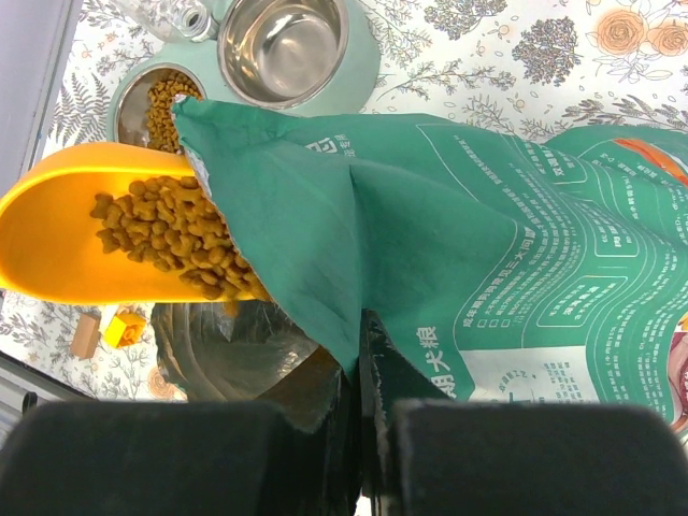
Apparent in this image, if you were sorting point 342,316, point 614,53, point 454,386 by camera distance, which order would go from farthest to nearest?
point 614,53
point 454,386
point 342,316

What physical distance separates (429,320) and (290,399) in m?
0.090

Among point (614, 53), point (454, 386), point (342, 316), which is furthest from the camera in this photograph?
point (614, 53)

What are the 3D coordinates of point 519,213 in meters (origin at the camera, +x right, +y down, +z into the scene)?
(0.064, -0.016, 0.167)

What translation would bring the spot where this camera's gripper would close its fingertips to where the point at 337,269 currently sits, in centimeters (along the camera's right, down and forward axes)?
(-0.6, -1.7, -2.5)

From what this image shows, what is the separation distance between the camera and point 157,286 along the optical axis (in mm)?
182

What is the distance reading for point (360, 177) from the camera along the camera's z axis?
14.7 centimetres

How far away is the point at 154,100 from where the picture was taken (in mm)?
505

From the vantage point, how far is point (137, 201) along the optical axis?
0.166 metres

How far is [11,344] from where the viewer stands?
60.6 cm

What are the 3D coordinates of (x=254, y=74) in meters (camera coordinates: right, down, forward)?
(-0.090, -0.185, 0.472)

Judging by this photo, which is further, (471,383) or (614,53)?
(614,53)

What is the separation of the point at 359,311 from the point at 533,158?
0.117 m

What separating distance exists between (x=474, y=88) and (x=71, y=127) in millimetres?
481

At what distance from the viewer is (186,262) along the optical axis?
17.4cm

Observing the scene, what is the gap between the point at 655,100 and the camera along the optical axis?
0.388 meters

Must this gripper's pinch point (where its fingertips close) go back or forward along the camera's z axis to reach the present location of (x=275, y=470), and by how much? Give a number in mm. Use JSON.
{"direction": "back", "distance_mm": 115}

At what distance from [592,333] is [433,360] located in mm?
70

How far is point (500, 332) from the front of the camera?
168 mm

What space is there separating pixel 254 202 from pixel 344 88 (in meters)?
0.341

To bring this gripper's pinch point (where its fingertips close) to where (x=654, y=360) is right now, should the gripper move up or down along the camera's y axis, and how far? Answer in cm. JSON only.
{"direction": "down", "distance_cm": 2.5}

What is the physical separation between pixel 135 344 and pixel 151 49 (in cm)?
34.3

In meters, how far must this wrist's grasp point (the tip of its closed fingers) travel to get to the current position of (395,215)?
0.036

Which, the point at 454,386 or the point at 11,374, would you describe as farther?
the point at 11,374

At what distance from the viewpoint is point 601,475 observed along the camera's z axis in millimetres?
29

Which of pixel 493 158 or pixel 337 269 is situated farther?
pixel 493 158

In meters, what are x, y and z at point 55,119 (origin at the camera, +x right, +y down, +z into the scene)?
(-0.360, -0.172, 0.590)
